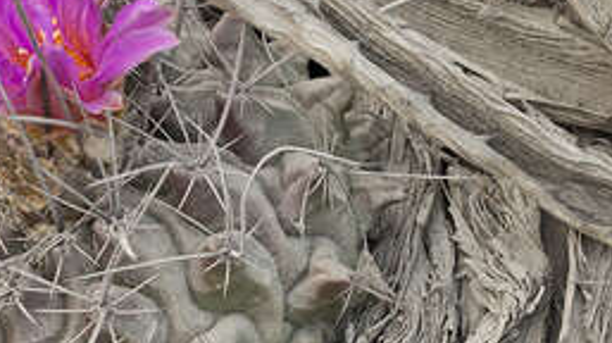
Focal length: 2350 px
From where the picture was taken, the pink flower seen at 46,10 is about 42.7 cm away.
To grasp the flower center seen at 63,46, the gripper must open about 1.4 cm.
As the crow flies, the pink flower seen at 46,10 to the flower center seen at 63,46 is 0.7 cm.
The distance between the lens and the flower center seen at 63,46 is 42.8 cm.
